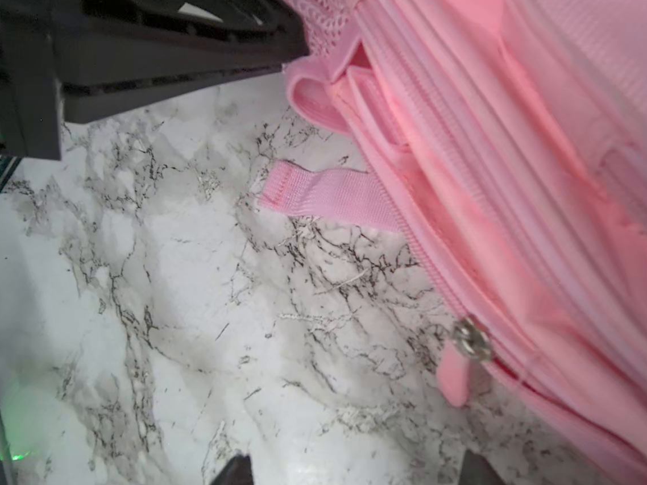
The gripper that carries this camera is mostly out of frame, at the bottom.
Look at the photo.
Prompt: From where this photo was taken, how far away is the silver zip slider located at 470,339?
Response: Somewhere near 11.2 centimetres.

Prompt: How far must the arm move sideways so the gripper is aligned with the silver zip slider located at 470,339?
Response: It's 3.2 centimetres to the right.

